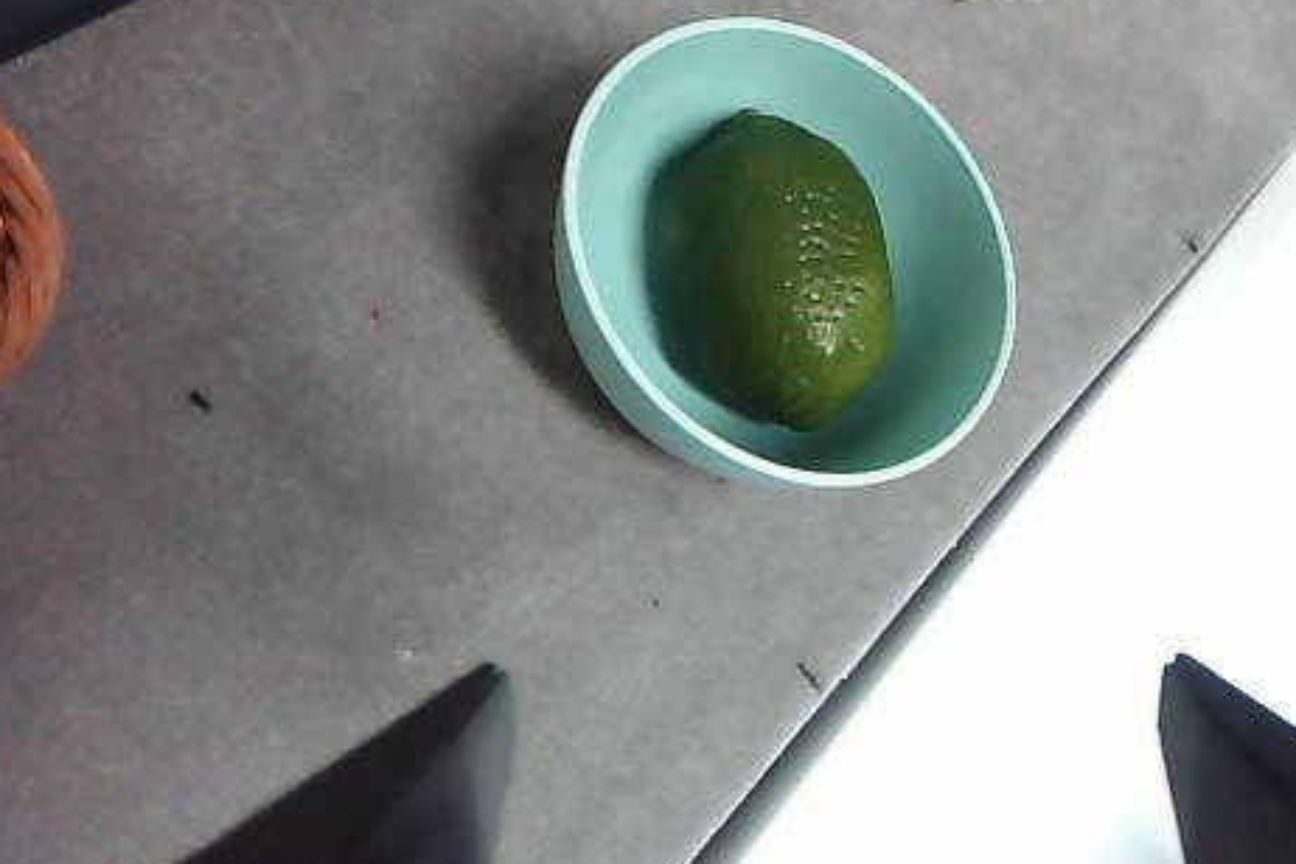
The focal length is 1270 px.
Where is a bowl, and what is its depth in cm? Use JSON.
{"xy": [626, 136], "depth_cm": 31.9}
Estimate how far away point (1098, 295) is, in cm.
41.7
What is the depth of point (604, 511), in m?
0.315
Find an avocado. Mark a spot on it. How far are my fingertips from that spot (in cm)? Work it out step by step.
Where the fingertips would meet: at (850, 694), depth: about 12.3 cm
Avocado: at (770, 265), depth: about 30.1 cm
Forward = object depth - fingertip depth = 30.1 - 12.3 = 17.8 cm
Right of the fingertips: about -1.8 cm
Down from the fingertips: about -5.9 cm
Distance = sqrt(forward^2 + right^2 + down^2) = sqrt(17.8^2 + (-1.8)^2 + (-5.9)^2) = 18.8 cm
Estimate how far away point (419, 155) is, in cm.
31.9
